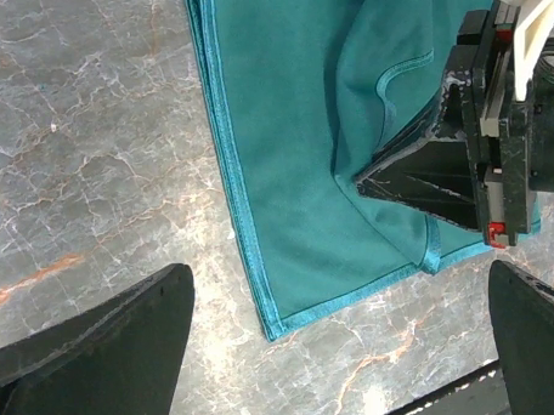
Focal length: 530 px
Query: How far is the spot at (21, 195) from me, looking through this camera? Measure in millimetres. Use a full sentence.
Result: The spot at (21, 195) has a depth from the camera of 258 mm.
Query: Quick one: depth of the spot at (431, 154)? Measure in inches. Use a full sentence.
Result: The spot at (431, 154) has a depth from the camera of 10.1 in.
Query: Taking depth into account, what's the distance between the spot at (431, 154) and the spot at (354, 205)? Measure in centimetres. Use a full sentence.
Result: The estimated distance from the spot at (354, 205) to the spot at (431, 154) is 9.3 cm.
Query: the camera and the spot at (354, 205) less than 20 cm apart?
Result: no
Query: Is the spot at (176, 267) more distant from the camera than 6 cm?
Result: yes
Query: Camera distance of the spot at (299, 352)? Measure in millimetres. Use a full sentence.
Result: In camera coordinates, the spot at (299, 352) has a depth of 340 mm.
